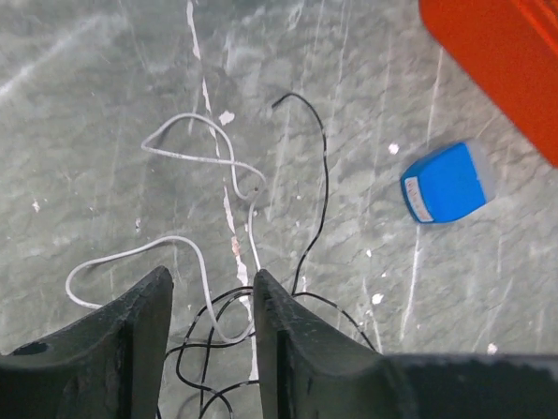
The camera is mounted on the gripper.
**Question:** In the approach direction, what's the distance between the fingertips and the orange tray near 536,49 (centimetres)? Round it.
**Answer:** 15

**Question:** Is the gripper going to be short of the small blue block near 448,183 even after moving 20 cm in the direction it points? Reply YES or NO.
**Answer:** NO

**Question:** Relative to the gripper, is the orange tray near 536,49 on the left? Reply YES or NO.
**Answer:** NO

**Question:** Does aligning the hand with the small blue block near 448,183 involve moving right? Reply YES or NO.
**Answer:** YES

